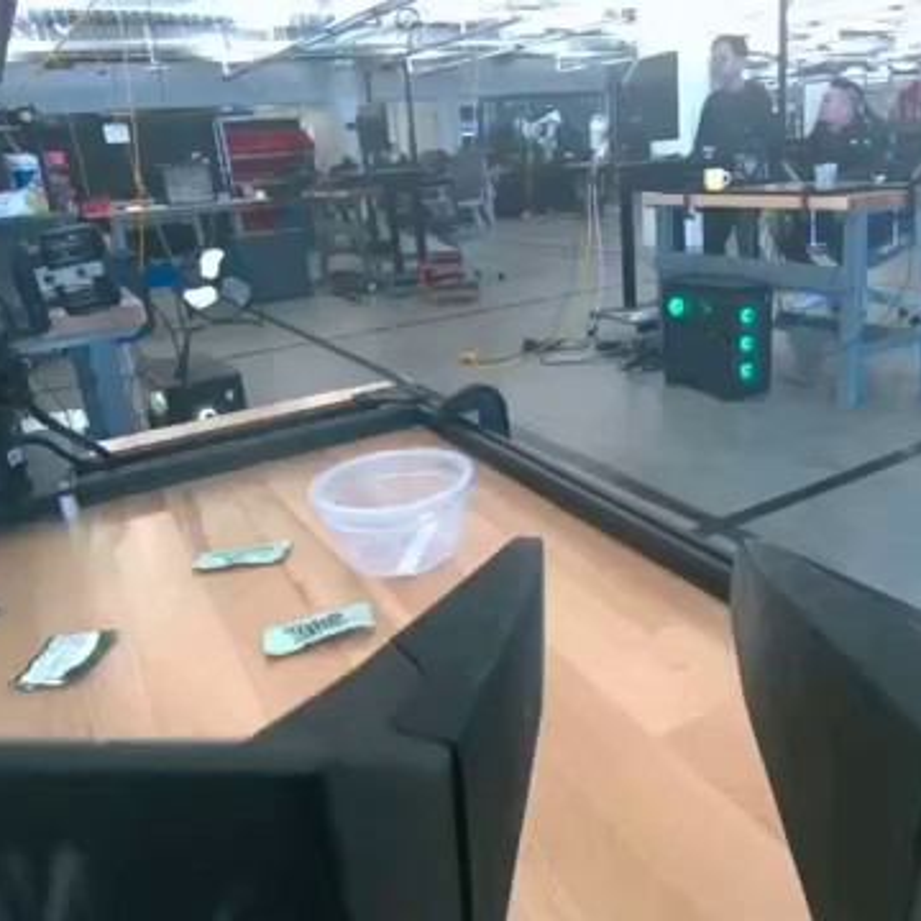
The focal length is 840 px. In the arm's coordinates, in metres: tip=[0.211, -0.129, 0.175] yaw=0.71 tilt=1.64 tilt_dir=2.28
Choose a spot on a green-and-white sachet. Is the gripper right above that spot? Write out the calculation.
Green-and-white sachet: pixel (295, 635)
Going straight down, the gripper lands: below the image
Error right in the image ≈ -0.171 m
Error up in the image ≈ 0.316 m
Image right, in the arm's axes = (cos(yaw), sin(yaw)) = (cos(0.71), sin(0.71)) = (0.758, 0.652)
Image up, in the arm's axes = (-sin(yaw), cos(yaw)) = (-0.652, 0.758)
Move = error right × image right + error up × image up = -0.171 × (0.758, 0.652) + 0.316 × (-0.652, 0.758) = (-0.336, 0.128) m
New position = tip + move = (0.211, -0.129) + (-0.336, 0.128) = (-0.125, -0.001) m
Distance to move = √((-0.336)² + 0.128²) = 0.360 m
Lined up (within 0.02 m)? 0.360 ≥ 0.02, so no
